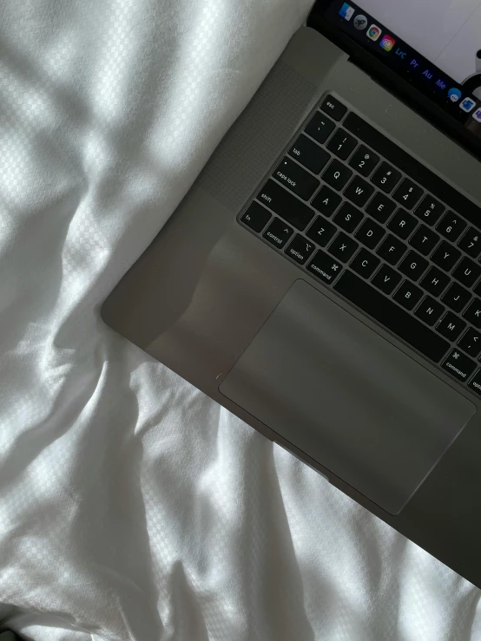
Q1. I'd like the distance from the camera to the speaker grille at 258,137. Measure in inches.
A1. 24 in

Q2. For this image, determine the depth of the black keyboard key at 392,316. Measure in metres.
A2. 0.61 m

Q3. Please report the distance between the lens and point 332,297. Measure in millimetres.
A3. 610 mm

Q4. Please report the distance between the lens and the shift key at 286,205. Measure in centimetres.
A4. 60 cm

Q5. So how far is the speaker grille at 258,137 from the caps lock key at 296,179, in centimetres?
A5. 4 cm

